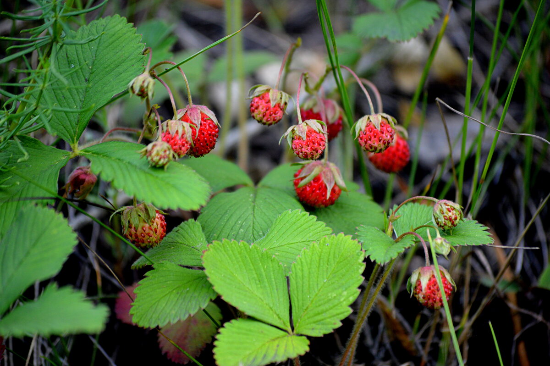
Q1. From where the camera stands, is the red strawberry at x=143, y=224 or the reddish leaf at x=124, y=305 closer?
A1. the red strawberry

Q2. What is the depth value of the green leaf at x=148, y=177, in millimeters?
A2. 158 mm

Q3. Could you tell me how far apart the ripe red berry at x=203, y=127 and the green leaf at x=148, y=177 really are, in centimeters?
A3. 2.4 cm

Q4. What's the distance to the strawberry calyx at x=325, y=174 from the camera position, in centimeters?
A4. 18.8 cm

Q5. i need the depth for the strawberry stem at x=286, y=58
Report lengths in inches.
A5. 8.4 in

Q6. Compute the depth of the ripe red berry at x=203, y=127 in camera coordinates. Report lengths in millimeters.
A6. 174 mm

